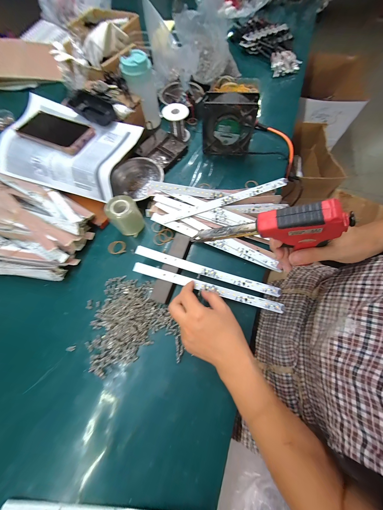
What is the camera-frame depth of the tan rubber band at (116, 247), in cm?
37.0
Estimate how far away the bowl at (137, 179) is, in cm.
41.4
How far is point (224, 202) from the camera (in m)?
0.365
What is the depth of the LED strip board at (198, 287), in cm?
31.6
